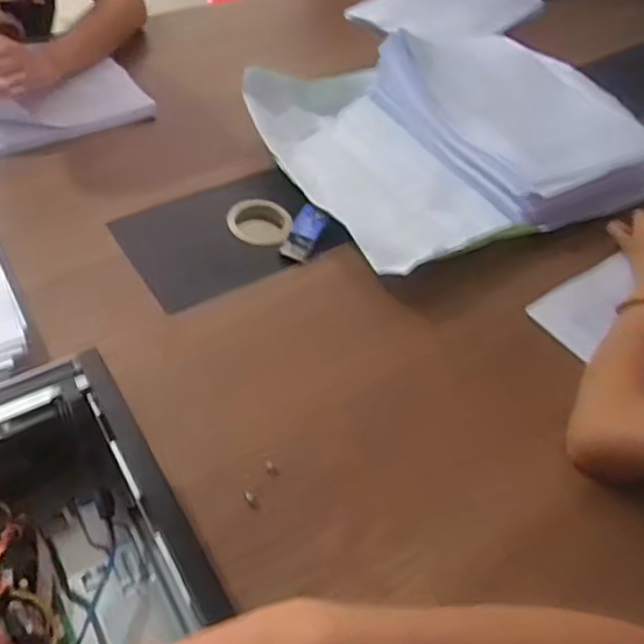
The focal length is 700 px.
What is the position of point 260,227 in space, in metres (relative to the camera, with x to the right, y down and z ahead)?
(-0.067, -0.102, 0.741)

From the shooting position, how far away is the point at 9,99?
2.533 feet

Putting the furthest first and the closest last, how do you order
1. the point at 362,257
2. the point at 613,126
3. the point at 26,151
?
the point at 613,126 → the point at 26,151 → the point at 362,257

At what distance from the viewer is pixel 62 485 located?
51.4 cm

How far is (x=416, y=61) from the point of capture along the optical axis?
88.9 centimetres

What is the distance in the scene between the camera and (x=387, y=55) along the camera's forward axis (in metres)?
0.919

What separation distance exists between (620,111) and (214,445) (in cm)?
73.4

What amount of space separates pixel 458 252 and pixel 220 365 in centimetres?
26.1

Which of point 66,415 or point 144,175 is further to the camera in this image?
point 144,175

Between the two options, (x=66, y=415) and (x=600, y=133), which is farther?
(x=600, y=133)

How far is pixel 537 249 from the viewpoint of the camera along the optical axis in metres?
0.776

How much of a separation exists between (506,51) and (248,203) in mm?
573

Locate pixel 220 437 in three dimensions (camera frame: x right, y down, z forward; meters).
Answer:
(-0.082, 0.091, 0.573)

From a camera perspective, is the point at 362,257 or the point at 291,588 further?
the point at 362,257

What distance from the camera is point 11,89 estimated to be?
0.772 metres

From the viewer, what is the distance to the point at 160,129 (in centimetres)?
86.3

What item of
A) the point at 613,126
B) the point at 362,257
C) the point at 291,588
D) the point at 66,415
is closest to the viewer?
the point at 66,415

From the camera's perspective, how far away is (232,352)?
2.039 feet

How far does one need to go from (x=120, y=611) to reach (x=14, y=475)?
12.1cm

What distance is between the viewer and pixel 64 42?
0.836 meters

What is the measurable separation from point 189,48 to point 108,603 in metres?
0.842

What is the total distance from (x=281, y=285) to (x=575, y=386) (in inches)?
11.10

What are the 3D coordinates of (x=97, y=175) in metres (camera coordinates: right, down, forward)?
(-0.265, -0.172, 0.787)
